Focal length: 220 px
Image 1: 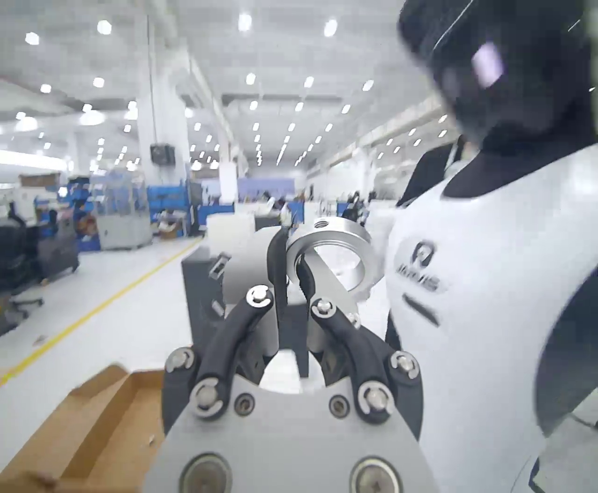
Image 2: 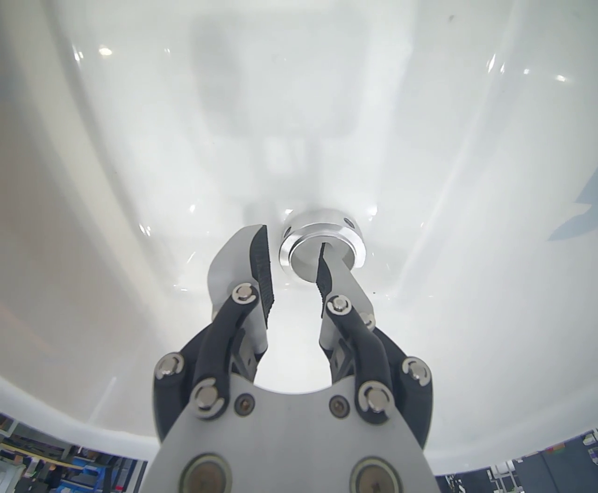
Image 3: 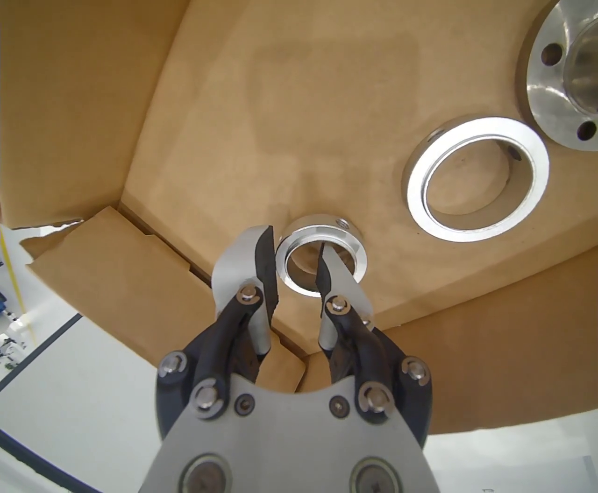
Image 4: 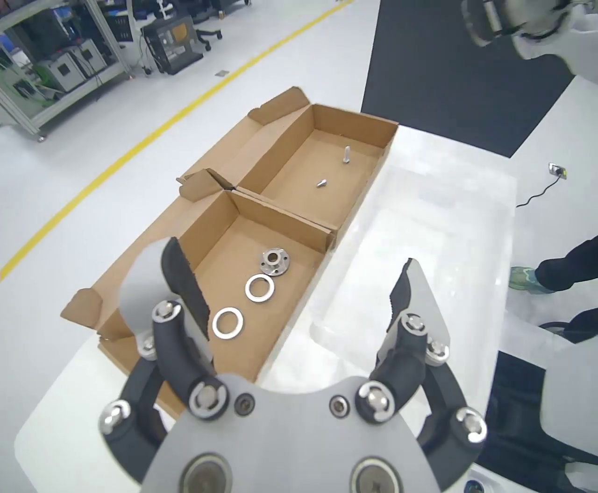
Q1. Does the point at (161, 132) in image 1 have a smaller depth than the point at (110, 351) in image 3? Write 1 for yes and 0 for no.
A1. 0

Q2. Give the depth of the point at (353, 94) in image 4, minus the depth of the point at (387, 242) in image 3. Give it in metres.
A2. 1.81 meters

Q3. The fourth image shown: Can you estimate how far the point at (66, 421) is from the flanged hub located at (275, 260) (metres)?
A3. 0.42 meters

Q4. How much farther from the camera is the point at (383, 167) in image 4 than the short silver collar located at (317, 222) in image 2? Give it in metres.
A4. 0.39 meters

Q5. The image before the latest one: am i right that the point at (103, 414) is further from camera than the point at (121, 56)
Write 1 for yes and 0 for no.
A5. 1

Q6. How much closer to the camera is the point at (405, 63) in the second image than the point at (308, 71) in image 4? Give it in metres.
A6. 2.06 meters

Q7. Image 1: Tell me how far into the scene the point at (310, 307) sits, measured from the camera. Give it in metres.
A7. 0.09 meters

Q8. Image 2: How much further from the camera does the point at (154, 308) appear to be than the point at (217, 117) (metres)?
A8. 0.08 meters

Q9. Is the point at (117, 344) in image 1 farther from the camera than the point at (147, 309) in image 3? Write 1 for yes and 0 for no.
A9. 1

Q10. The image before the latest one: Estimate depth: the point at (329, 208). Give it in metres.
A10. 0.12 meters

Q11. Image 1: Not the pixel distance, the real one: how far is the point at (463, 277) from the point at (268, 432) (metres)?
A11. 0.25 meters

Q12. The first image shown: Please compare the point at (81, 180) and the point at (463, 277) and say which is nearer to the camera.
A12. the point at (463, 277)

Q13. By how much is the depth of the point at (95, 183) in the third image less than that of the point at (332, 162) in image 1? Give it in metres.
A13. 7.92 meters

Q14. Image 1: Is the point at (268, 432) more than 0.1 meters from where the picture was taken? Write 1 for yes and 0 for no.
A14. 0

